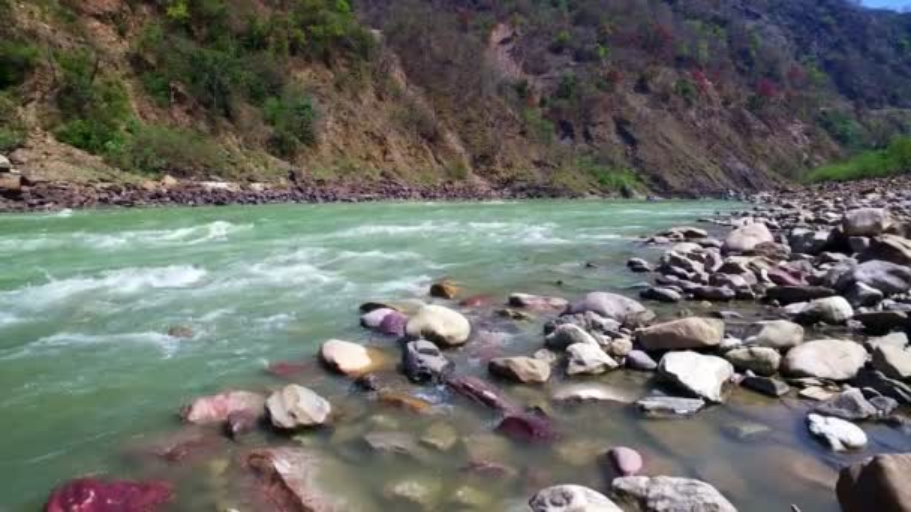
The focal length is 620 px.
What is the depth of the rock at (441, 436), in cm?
359.0
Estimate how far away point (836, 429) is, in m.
3.504
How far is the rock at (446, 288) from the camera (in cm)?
726.0
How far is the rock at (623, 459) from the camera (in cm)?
327.5
